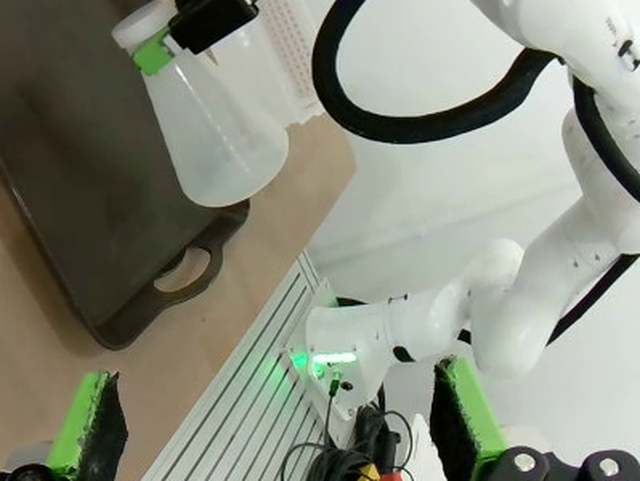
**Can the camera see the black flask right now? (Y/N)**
N

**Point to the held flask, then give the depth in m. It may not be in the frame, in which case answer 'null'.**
(210, 130), 0.443 meters

